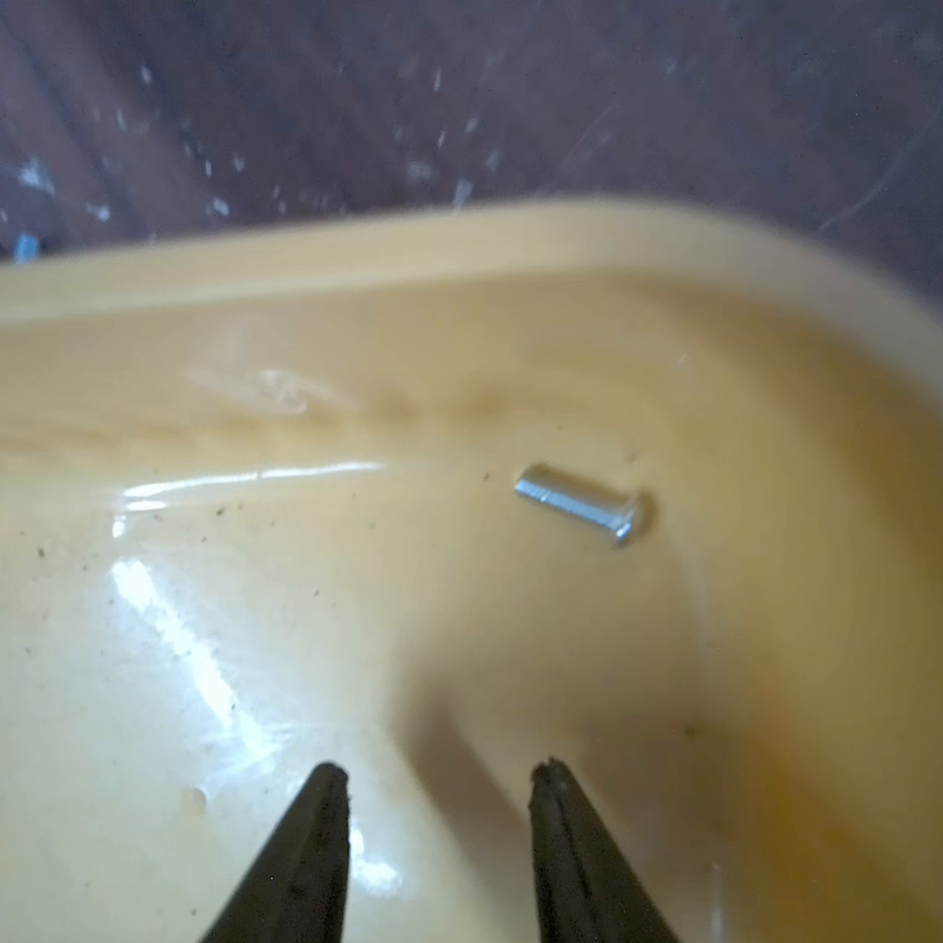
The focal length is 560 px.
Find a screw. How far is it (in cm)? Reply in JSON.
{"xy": [588, 501], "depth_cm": 10.8}
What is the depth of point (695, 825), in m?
0.105
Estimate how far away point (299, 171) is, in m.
0.115
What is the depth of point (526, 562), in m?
0.110
